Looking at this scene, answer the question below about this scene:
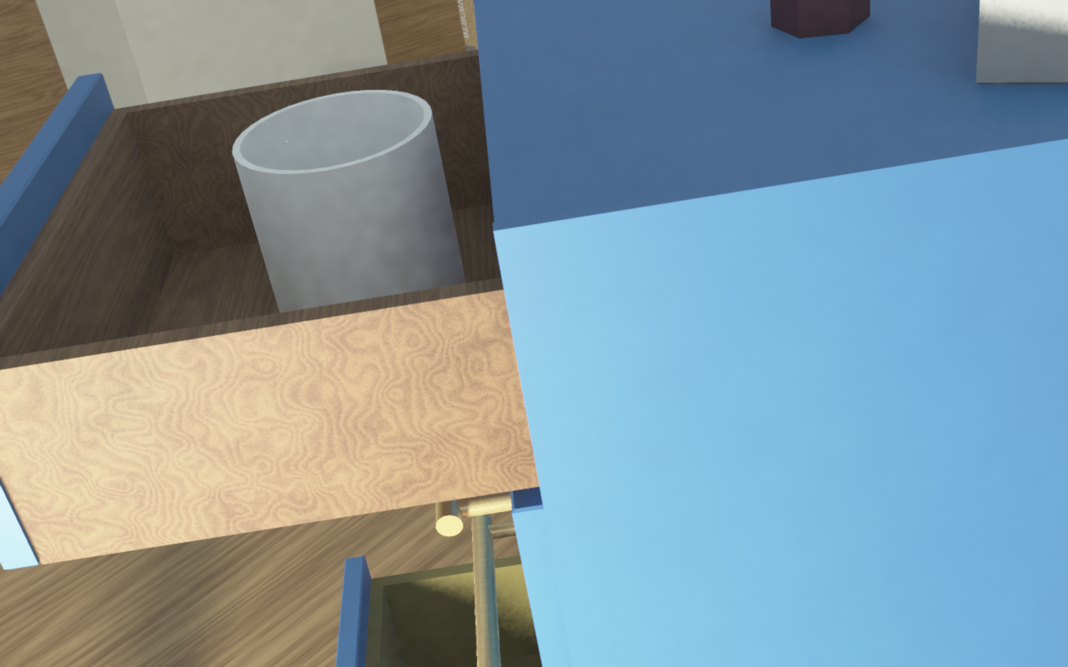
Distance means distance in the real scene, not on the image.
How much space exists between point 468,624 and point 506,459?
14.56 inches

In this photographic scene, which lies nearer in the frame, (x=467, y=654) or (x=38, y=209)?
(x=38, y=209)

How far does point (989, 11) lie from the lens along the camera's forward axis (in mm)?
385

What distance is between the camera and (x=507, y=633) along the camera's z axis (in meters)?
0.767

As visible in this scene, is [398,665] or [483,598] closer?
[483,598]

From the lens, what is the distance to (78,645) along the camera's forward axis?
100.9cm

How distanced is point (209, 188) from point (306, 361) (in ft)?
0.771

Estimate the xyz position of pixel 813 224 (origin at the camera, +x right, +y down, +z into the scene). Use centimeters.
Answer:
(8.4, -3.3, 36.7)

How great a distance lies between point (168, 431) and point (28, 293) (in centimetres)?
8.1

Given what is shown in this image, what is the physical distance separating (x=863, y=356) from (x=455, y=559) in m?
0.686

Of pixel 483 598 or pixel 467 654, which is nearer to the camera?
pixel 483 598

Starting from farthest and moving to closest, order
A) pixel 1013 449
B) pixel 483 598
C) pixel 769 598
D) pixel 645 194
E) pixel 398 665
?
1. pixel 398 665
2. pixel 483 598
3. pixel 769 598
4. pixel 1013 449
5. pixel 645 194

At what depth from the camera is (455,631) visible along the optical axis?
76.3cm

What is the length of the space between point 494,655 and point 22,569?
27.27 inches

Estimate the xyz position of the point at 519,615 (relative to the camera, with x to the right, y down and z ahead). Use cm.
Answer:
(-0.9, 17.5, 76.0)

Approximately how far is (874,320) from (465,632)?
0.448m

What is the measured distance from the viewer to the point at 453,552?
104.0 centimetres

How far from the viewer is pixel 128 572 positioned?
3.538ft

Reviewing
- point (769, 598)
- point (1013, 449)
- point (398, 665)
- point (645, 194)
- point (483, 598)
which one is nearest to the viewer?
point (645, 194)

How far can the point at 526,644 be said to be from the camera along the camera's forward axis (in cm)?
77.3

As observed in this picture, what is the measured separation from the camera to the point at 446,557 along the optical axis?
3.398 ft

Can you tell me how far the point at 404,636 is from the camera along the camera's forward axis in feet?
2.501

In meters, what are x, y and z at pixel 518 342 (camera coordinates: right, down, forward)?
(-0.005, 0.003, 0.382)
